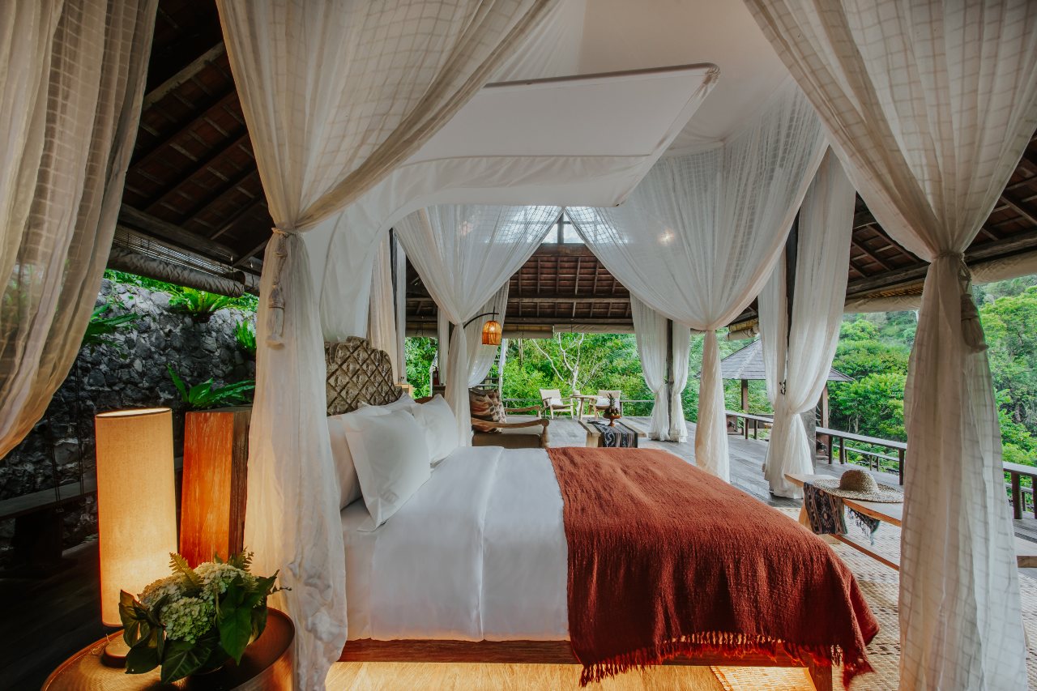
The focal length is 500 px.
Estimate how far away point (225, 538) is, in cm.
159.2
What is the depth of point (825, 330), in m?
3.43
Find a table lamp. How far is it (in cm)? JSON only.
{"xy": [134, 505], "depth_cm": 138.5}
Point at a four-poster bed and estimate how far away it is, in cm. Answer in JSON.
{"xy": [529, 558], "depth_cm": 155.1}
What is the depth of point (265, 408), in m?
1.44
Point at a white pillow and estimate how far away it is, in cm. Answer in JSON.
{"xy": [387, 461], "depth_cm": 177.7}
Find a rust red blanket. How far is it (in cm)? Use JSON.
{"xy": [693, 569], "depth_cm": 154.8}
